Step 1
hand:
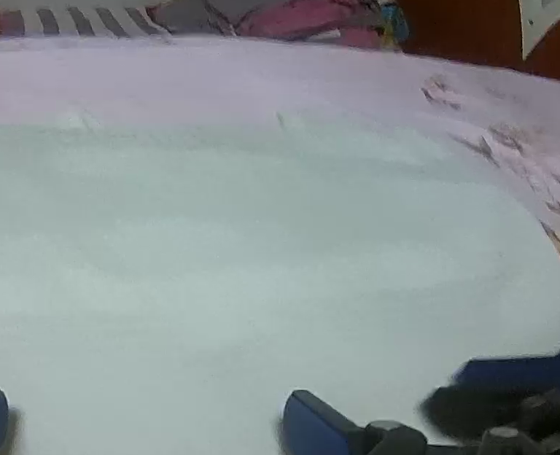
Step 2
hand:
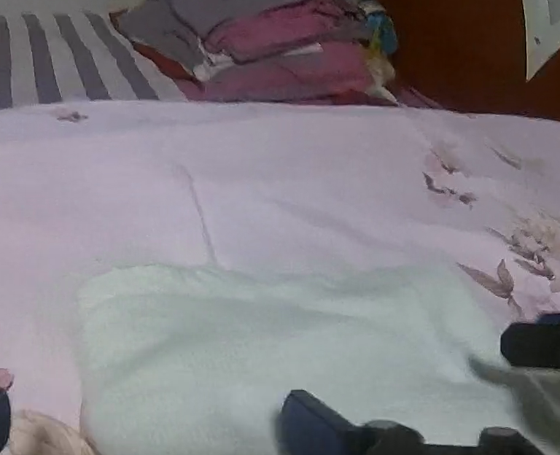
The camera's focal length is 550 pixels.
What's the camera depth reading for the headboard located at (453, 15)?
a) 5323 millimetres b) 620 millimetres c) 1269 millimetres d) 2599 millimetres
c)

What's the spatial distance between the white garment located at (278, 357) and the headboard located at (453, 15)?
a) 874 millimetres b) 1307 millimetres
b)

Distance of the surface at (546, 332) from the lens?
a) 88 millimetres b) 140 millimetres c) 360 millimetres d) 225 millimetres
d)

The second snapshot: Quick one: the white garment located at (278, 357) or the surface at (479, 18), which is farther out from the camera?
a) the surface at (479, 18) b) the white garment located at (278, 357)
a)

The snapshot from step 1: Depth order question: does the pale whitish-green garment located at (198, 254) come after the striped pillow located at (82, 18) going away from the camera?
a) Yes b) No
b)

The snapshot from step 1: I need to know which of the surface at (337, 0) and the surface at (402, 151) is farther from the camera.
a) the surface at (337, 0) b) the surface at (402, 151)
a)

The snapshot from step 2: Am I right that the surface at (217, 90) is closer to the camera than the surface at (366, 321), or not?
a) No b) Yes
a)

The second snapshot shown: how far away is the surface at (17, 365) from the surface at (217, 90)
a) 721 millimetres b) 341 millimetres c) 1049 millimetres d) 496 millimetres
c)

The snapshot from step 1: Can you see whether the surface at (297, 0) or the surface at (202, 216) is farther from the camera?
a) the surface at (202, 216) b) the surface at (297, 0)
b)

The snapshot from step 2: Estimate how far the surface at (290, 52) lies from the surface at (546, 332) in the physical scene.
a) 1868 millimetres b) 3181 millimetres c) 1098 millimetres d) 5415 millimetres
c)

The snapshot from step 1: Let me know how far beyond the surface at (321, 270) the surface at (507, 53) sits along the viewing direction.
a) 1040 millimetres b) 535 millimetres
a)

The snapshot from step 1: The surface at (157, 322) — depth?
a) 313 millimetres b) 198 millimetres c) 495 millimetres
b)

